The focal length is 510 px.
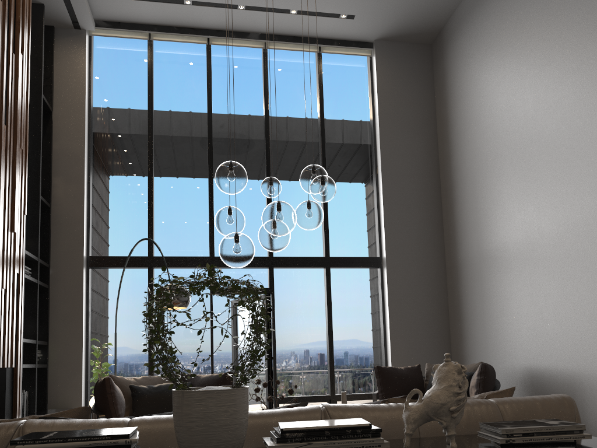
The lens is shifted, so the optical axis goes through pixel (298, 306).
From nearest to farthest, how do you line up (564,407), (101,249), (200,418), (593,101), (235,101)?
(200,418) → (564,407) → (593,101) → (101,249) → (235,101)

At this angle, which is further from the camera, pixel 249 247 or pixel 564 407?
pixel 249 247

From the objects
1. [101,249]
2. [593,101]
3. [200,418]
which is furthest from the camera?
[101,249]

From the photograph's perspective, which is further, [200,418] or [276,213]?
[276,213]

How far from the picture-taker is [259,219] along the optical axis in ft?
25.1

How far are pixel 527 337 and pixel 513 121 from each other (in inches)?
101

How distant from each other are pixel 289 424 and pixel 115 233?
6502 mm

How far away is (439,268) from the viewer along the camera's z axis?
7.78 m

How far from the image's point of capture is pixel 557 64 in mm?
5279

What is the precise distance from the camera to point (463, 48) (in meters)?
7.18

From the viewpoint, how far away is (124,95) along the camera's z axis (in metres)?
7.51

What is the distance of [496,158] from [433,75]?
2.53 m

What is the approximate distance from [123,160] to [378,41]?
4366 mm

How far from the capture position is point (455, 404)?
1.51 meters

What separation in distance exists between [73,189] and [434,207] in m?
5.25

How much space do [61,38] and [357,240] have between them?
16.7 feet

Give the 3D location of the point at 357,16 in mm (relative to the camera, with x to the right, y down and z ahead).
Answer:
(866, -4248, 7466)

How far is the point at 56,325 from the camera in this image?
22.1 ft

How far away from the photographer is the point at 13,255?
511cm

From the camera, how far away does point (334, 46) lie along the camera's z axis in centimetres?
798

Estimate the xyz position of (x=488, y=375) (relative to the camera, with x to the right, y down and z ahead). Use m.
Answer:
(2.02, 0.73, 5.43)

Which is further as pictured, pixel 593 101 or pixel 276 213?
pixel 593 101

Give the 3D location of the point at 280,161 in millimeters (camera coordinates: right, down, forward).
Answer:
(-281, -2222, 7810)
